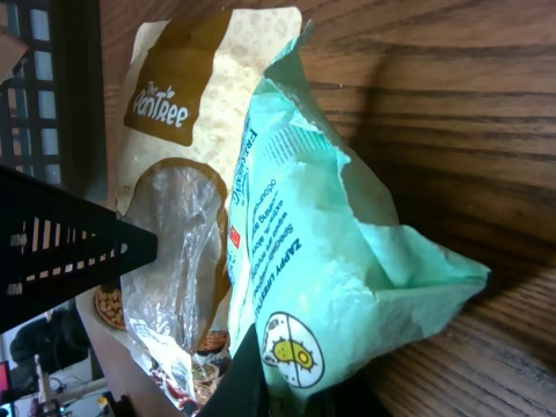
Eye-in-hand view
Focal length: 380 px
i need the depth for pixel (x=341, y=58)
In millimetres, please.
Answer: 126 millimetres
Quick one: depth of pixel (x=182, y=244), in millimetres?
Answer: 182 millimetres
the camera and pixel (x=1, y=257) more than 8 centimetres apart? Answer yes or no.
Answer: yes
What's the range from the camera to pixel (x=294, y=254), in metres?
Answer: 0.07 metres
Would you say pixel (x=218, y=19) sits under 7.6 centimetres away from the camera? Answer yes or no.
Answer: no
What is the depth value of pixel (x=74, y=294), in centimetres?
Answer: 18 centimetres
